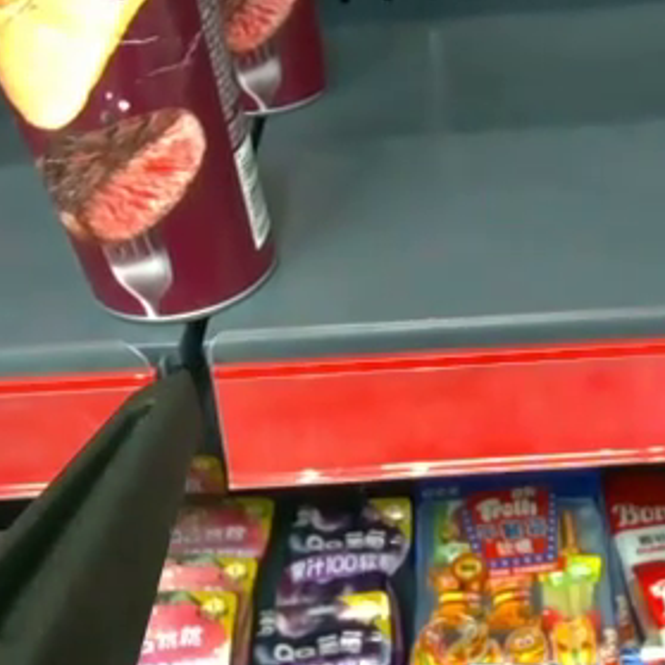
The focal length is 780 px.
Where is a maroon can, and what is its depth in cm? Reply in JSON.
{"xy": [110, 63], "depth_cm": 20.7}
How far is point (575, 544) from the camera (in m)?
0.647
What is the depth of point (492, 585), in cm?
62.0
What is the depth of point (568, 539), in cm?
64.8
